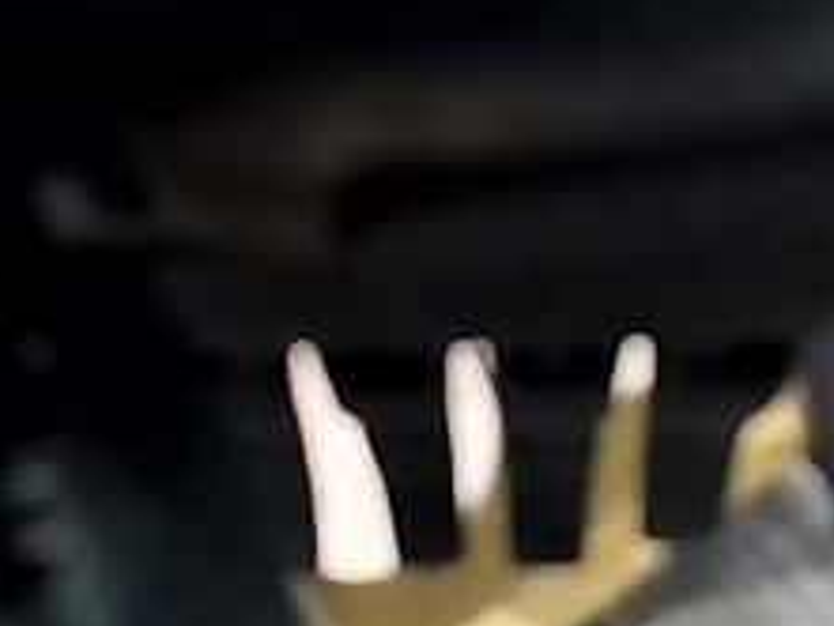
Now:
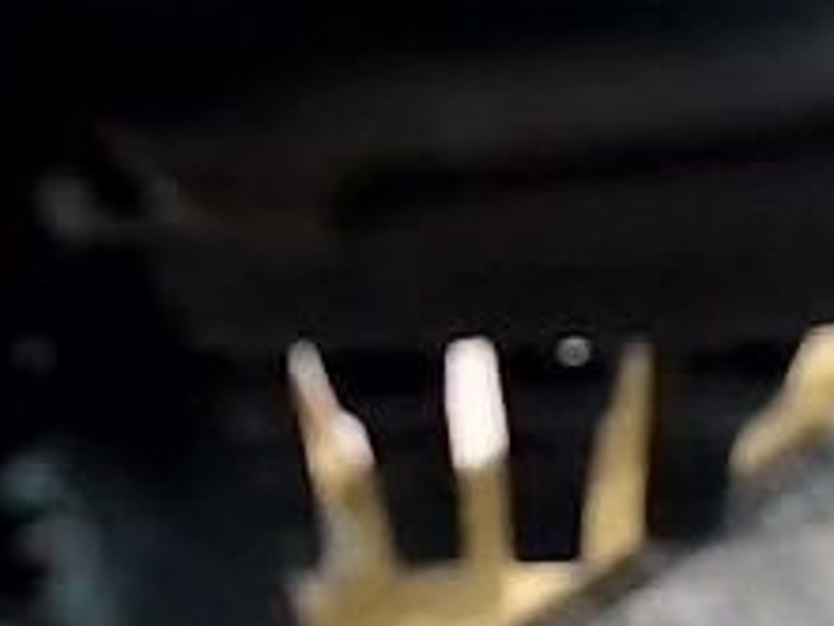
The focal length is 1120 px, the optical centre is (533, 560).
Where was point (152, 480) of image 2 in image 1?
on the gripper
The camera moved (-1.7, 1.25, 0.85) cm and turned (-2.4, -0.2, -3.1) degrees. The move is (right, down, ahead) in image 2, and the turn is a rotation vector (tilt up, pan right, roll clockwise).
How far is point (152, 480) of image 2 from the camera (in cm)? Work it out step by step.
Same point in image 1: it moves with the camera, so can't triangulate
Estimated depth ≈ 5.8 cm
